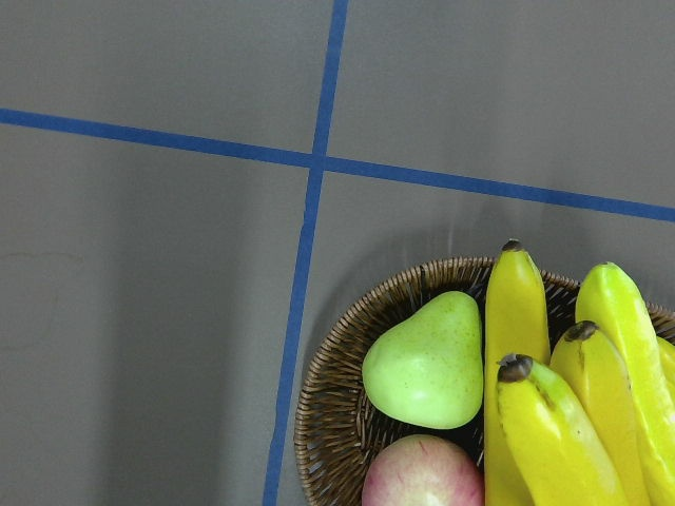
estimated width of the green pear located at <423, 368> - 7.2 cm.
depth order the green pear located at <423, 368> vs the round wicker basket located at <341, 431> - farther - The round wicker basket.
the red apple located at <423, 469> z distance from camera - 29.3 cm.
